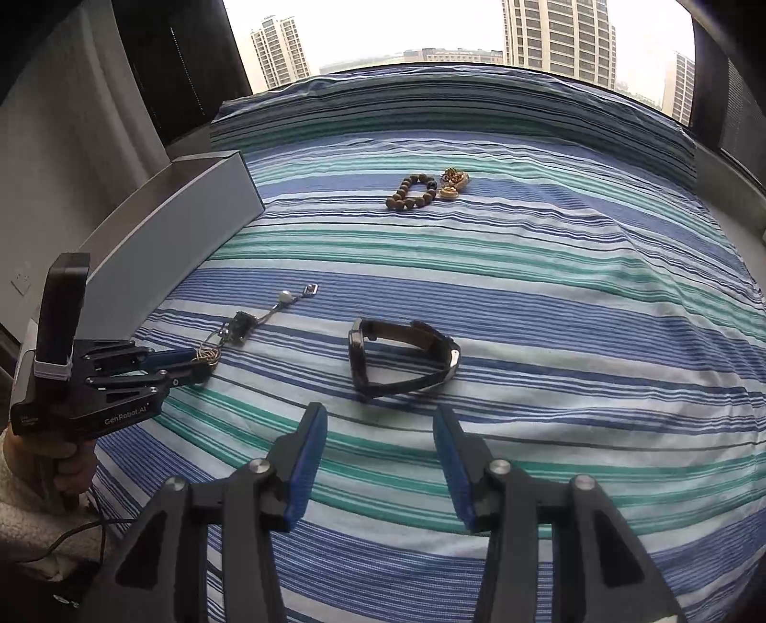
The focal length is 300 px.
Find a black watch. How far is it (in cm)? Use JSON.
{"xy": [440, 347], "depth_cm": 19.1}
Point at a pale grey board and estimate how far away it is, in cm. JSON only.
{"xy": [158, 236], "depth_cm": 26.0}
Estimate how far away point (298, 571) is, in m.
0.130
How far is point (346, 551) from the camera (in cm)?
13.8
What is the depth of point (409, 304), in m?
0.233
